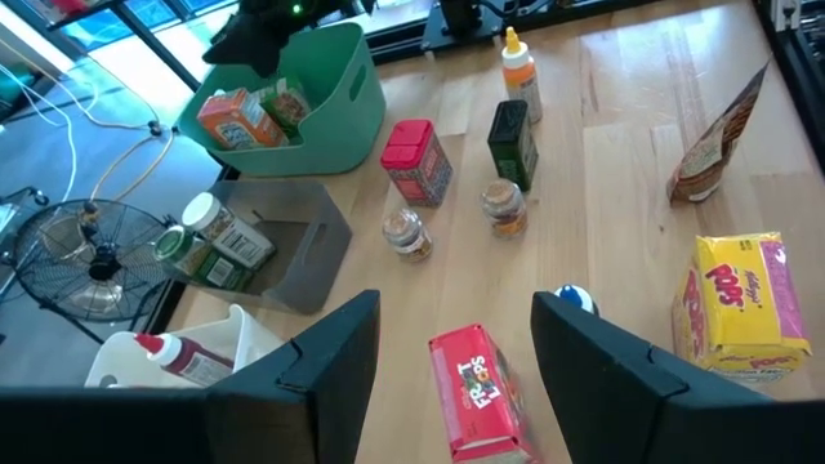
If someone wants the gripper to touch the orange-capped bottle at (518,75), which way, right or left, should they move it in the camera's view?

right

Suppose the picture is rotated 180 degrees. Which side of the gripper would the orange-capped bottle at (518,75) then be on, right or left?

left

